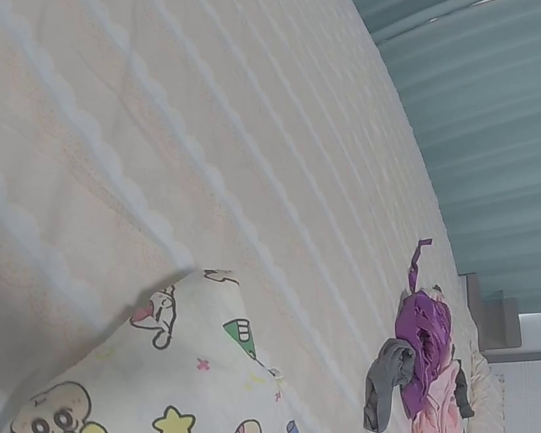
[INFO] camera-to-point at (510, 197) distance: 1.5 m.
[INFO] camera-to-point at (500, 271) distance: 1.7 m.
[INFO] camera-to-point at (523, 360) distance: 1.5 m.
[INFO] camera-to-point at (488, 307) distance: 1.9 m.
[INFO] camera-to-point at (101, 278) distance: 0.2 m.
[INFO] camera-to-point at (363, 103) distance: 0.7 m.
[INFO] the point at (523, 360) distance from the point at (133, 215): 2.1 m.
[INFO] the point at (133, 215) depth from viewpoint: 0.2 m.
